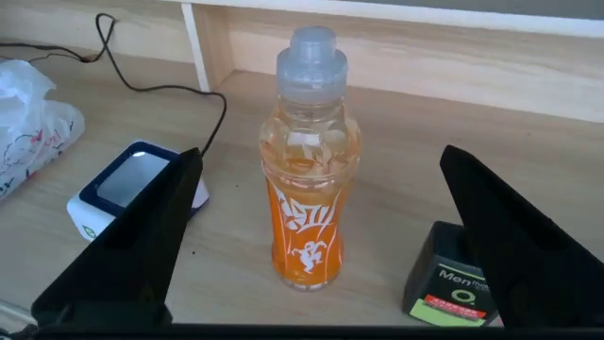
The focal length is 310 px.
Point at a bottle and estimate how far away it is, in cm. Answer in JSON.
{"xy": [309, 131], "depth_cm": 18.2}
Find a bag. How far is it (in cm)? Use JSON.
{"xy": [41, 122], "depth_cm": 40.9}
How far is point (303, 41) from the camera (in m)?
0.159
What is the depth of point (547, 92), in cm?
43.6
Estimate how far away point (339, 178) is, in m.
0.197
